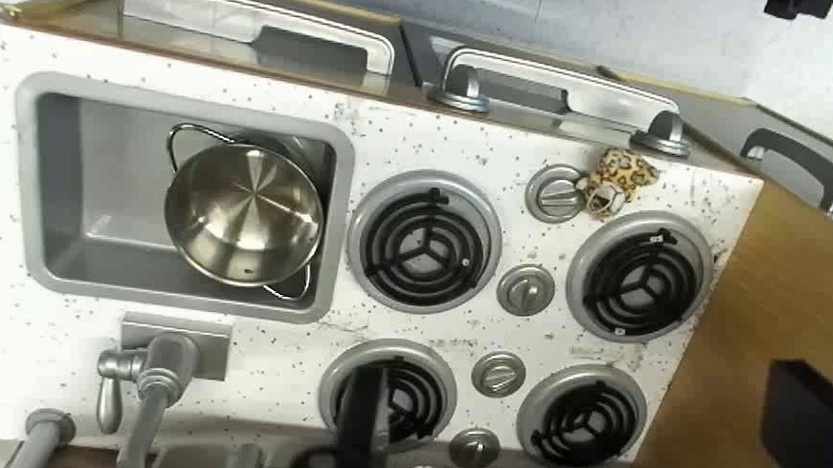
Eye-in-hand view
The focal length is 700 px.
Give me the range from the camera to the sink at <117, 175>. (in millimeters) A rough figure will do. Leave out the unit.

602

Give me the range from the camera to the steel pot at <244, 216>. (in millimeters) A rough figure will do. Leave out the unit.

591

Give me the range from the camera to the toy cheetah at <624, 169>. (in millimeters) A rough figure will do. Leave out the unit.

578

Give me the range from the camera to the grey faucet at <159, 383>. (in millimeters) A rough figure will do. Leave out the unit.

567

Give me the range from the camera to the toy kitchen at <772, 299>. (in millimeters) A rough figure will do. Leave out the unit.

584

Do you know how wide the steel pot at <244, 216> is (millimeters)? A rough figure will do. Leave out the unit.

127

